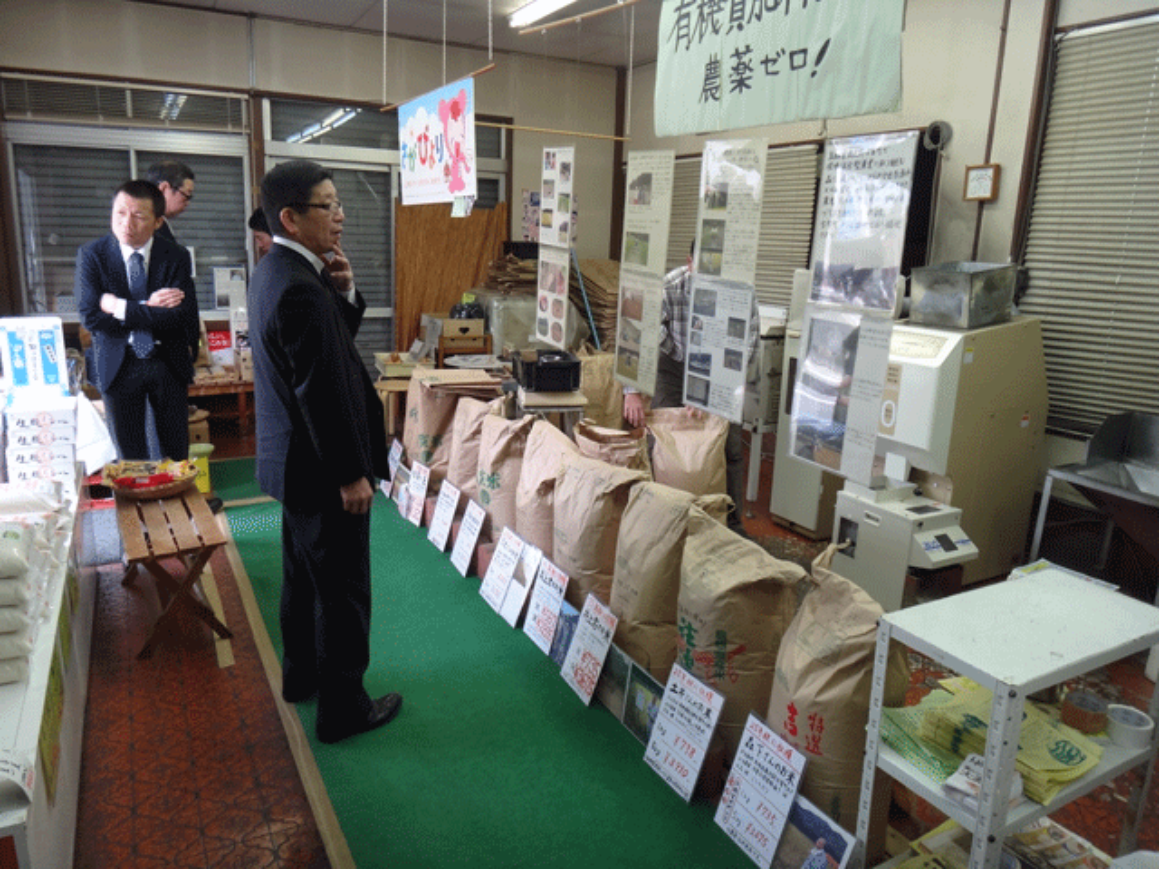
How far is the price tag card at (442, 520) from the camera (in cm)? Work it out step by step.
Edges: (452, 484), (435, 547)
True size ≈ 31.8 cm
Size in the image = √((452 - 435)² + (547 - 484)²) = 65 px
Focal length ≈ 800 px
Depth = focal length × true size / size in the image = 800 × 31.8 / 65 = 391.4 cm
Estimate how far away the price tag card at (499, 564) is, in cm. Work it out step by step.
Edges: (515, 533), (488, 605)
True size ≈ 31.4 cm
Size in the image = √((515 - 488)² + (605 - 533)²) = 77 px
Depth = focal length × true size / size in the image = 800 × 31.4 / 77 = 326.2 cm
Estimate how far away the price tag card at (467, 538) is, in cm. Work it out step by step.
Edges: (478, 504), (457, 570)
True size ≈ 31.4 cm
Size in the image = √((478 - 457)² + (570 - 504)²) = 69 px
Depth = focal length × true size / size in the image = 800 × 31.4 / 69 = 364.1 cm
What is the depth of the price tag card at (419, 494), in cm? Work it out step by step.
Edges: (422, 464), (411, 523)
True size ≈ 31.8 cm
Size in the image = √((422 - 411)² + (523 - 464)²) = 60 px
Depth = focal length × true size / size in the image = 800 × 31.8 / 60 = 424.0 cm
